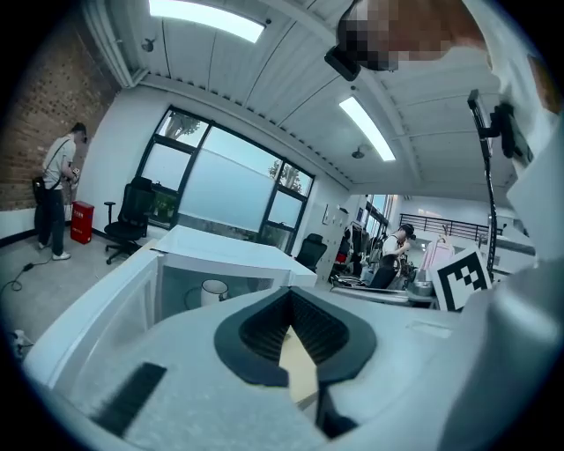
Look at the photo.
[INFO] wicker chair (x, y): Not in frame
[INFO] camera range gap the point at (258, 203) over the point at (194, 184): 0.64 m
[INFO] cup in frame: True
